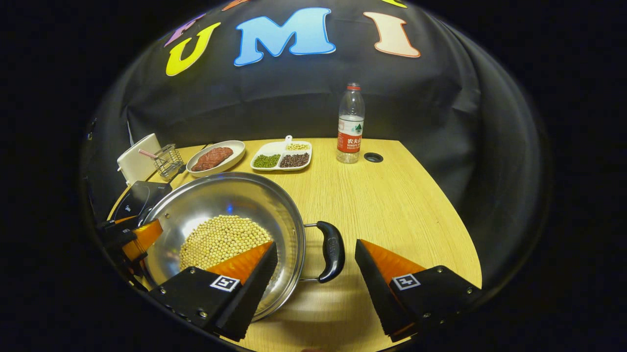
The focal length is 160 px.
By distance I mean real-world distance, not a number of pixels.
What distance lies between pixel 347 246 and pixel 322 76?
0.50 m

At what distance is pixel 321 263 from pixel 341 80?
1.707 ft

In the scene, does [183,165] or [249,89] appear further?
[249,89]

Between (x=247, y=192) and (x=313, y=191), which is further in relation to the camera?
(x=313, y=191)

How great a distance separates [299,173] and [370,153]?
0.22 meters

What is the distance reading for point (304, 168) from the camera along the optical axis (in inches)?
14.91

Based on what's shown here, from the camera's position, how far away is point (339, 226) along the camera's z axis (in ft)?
0.78

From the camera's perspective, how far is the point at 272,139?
0.54 meters

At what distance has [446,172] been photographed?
486mm

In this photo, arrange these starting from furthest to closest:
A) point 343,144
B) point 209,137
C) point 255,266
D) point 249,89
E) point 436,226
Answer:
point 209,137 > point 249,89 > point 343,144 > point 436,226 > point 255,266

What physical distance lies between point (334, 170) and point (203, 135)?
0.60 m

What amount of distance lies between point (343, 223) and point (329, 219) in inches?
0.97

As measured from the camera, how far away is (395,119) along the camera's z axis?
1.462ft

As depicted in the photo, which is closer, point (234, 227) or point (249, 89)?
point (234, 227)

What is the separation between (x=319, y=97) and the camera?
430mm

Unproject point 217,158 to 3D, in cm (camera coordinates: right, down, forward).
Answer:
(-29.5, -7.4, 40.7)

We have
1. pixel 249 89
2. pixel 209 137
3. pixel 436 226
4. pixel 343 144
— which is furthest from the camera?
pixel 209 137

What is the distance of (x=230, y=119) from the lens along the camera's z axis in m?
0.49

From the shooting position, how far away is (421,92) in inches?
13.96

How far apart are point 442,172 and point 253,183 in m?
0.68

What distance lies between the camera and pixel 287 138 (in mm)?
487

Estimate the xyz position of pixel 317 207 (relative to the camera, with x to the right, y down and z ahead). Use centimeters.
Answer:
(0.6, 5.5, 27.5)

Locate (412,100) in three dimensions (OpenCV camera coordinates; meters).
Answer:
(0.328, -0.299, 0.385)
